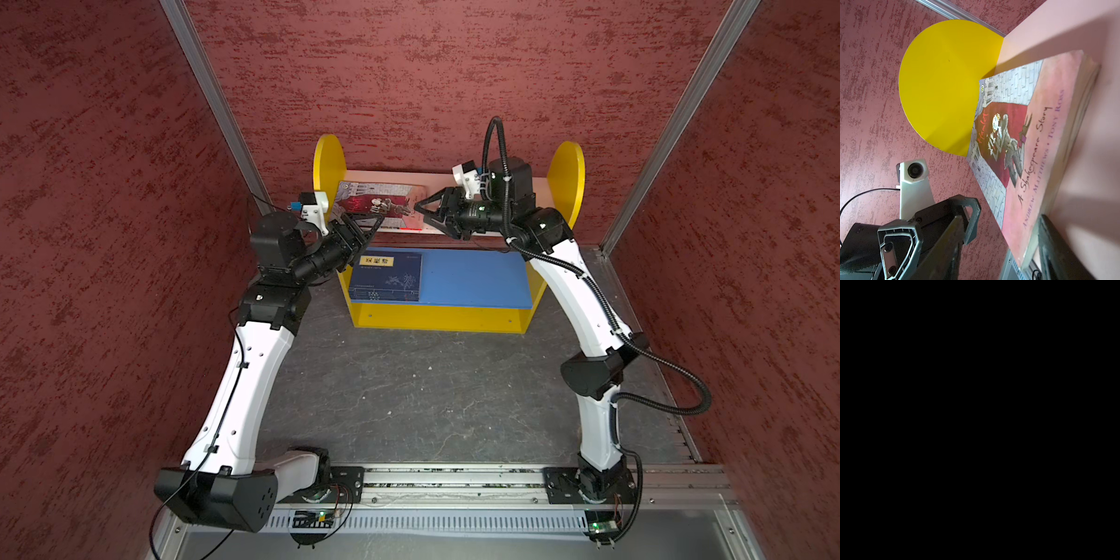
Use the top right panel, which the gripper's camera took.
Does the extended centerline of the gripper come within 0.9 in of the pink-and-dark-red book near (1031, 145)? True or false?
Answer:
False.
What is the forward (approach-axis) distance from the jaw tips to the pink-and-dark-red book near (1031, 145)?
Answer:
3.9 cm.
